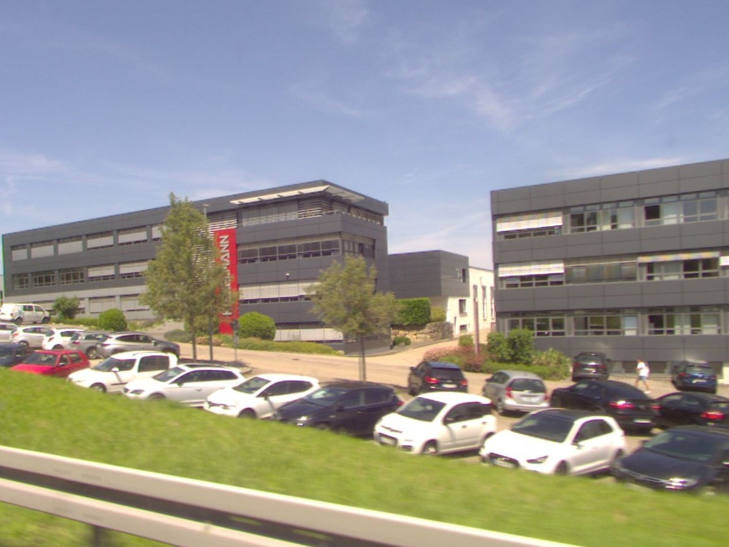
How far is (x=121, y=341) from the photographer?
98.5 ft

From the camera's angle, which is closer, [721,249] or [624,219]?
[721,249]

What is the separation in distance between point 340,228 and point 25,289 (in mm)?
45063

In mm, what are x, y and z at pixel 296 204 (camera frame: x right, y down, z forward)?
(-6244, -6030, 53802)

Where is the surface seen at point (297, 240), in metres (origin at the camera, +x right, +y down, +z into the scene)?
(-5.72, -2.68, 49.59)

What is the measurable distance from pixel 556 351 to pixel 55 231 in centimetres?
5646

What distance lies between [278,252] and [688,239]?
29.3m

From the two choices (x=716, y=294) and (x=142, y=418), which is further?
(x=716, y=294)

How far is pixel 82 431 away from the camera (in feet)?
28.2

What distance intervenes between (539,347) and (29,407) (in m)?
35.9

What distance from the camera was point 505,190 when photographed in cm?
4252

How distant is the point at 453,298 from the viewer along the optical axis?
78400 mm

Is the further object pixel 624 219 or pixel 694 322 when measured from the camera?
pixel 694 322

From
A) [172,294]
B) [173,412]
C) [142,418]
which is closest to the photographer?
[142,418]

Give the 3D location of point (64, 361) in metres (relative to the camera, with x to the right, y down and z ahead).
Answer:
(-12.13, 3.38, 22.58)

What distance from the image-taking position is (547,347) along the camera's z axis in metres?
40.9

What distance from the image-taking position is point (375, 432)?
15.5 m

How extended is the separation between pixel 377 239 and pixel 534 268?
16.6 meters

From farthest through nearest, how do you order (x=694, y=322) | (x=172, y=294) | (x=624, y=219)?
(x=694, y=322), (x=624, y=219), (x=172, y=294)

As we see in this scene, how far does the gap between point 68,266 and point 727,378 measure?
6270 centimetres

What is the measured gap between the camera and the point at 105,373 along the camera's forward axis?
1998cm

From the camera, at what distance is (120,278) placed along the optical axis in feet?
204

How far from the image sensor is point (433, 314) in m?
69.0
